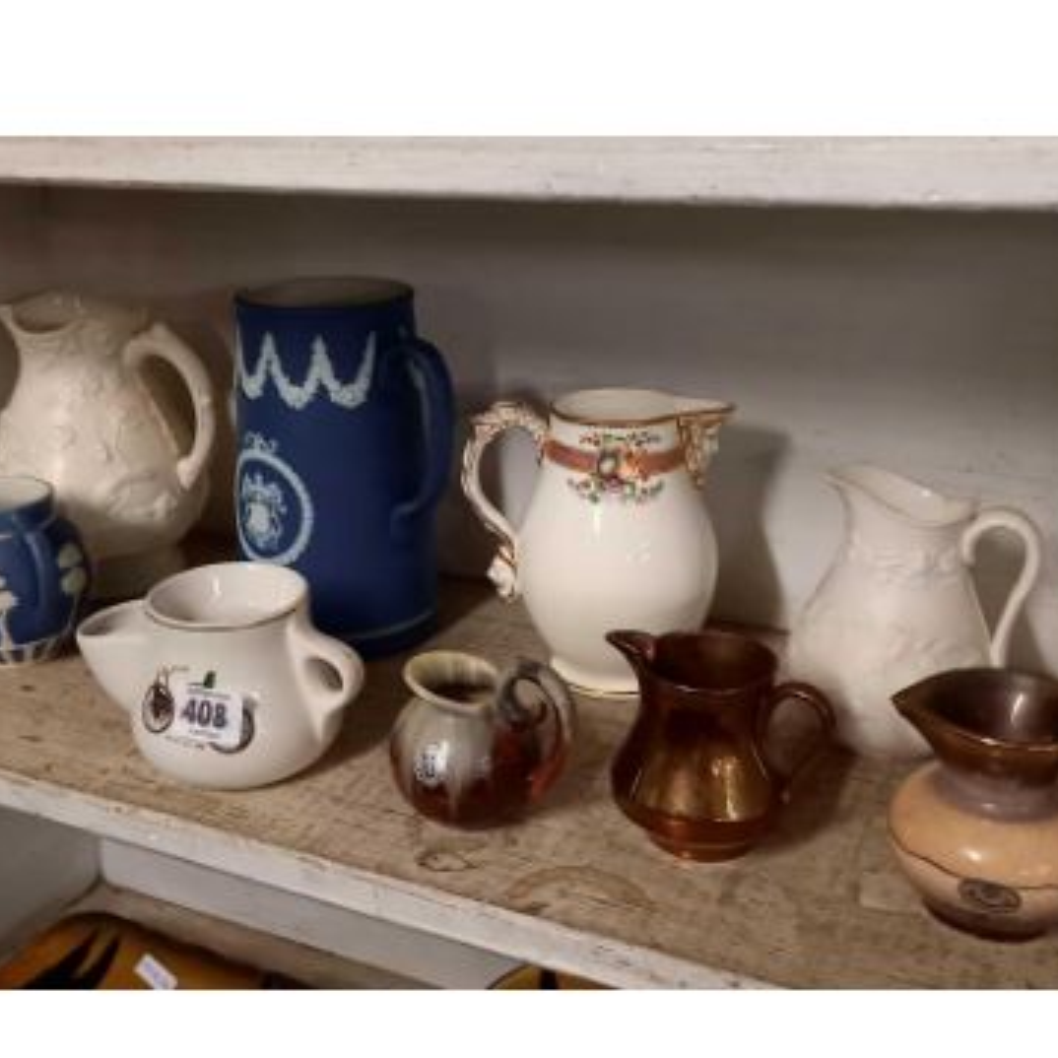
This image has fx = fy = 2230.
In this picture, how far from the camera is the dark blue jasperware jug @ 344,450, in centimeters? 130.9 centimeters.
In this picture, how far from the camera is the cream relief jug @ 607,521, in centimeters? 126.2 centimeters.
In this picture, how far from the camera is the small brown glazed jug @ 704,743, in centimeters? 114.4 centimeters.
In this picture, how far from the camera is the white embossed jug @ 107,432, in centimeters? 141.1 centimeters.
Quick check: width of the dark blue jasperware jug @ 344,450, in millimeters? 128 millimeters.
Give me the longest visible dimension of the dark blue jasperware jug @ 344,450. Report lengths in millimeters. 226 millimeters.
